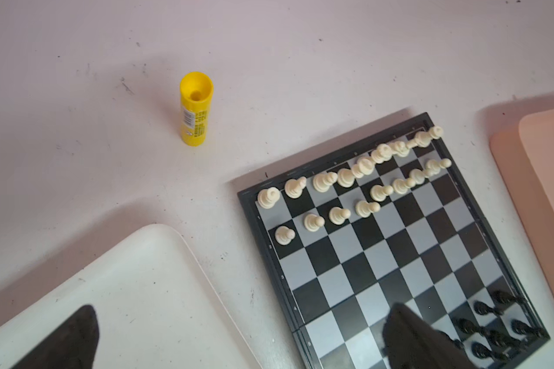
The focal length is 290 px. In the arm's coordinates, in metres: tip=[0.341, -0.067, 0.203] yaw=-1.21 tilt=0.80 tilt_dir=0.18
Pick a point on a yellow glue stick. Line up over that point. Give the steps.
Yellow glue stick: at (197, 86)
Going straight down, the gripper lands at: (200, 285)
Error right in the picture ~ -0.012 m
Error up in the picture ~ 0.139 m
Picture right, in the arm's axes = (cos(yaw), sin(yaw)) = (cos(-1.21), sin(-1.21)) = (0.353, -0.936)
Picture up, in the arm's axes = (-sin(yaw), cos(yaw)) = (0.936, 0.353)
Move = error right * picture right + error up * picture up = -0.012 * (0.353, -0.936) + 0.139 * (0.936, 0.353) = (0.126, 0.060) m
Goal = tip + move = (0.341, -0.067) + (0.126, 0.060) = (0.467, -0.007) m
Length of the move = sqrt(0.126**2 + 0.060**2) = 0.140 m
Lined up before the move (within 0.02 m)? 0.140 >= 0.02, so no
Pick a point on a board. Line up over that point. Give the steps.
Board: at (420, 254)
Going straight down, the gripper lands at: (200, 285)
Error right in the picture ~ 0.221 m
Error up in the picture ~ 0.024 m
Picture right, in the arm's axes = (cos(yaw), sin(yaw)) = (cos(-1.21), sin(-1.21)) = (0.353, -0.936)
Picture up, in the arm's axes = (-sin(yaw), cos(yaw)) = (0.936, 0.353)
Move = error right * picture right + error up * picture up = 0.221 * (0.353, -0.936) + 0.024 * (0.936, 0.353) = (0.100, -0.198) m
Goal = tip + move = (0.341, -0.067) + (0.100, -0.198) = (0.441, -0.265) m
Length of the move = sqrt(0.100**2 + (-0.198)**2) = 0.222 m
Lined up before the move (within 0.02 m)? 0.222 >= 0.02, so no
